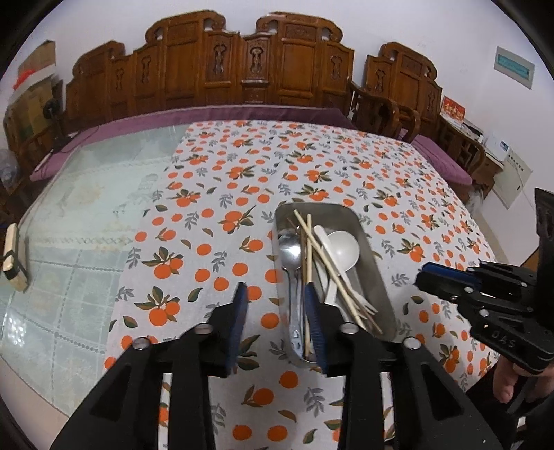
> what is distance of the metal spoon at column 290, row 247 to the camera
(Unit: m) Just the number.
0.283
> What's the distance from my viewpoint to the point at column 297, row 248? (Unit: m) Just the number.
0.283
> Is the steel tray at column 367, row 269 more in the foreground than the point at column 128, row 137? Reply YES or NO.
YES
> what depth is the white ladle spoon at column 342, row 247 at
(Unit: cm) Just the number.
29.4
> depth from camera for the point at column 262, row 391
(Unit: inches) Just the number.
7.3
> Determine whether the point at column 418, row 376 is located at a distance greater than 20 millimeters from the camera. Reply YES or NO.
YES
